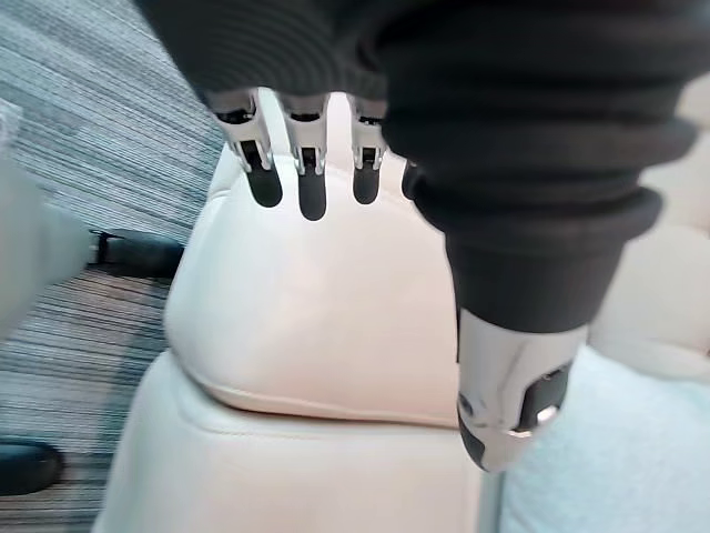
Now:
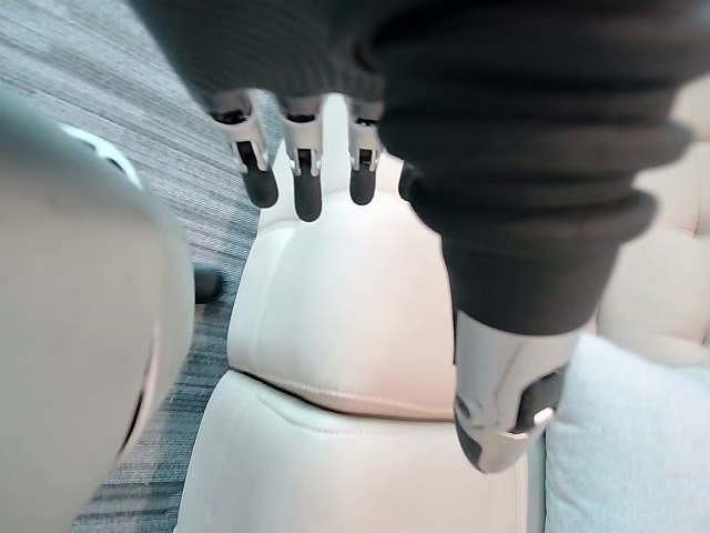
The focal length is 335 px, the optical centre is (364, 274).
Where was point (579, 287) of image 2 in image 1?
on the gripper
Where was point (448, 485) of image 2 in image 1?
[360, 508]
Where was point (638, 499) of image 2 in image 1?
[599, 531]
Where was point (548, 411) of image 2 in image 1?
on the gripper
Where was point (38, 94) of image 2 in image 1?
out of view
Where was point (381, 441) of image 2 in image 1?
[277, 452]
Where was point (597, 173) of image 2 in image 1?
on the gripper
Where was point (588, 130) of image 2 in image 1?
on the gripper
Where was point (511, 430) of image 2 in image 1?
on the gripper
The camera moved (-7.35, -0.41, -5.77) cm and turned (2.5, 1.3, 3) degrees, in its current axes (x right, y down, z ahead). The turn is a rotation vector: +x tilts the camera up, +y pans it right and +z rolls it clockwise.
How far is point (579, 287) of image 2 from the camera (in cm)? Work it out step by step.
In image 1: it moves with the camera, so can't triangulate
Estimated depth ≈ 6.1 cm
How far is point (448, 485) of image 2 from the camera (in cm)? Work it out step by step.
In image 1: (360, 508)
Lens distortion: small
Without the rotation = (360, 508) rotated by (-2.5, -1.3, -3) degrees = (365, 531)
Parallax in x = 365 − 448 = -83 px
Pixels from centre = 365 − 364 = 1 px
Depth = (focal length × move right − pixels from centre × move ahead) ÷ parallax = (335 × (-7.35) − 1 × (-5.77)) ÷ (-83) = (-2462.25 − (-5.77)) ÷ (-83) = -2456.48 ÷ (-83) = 29.6 cm
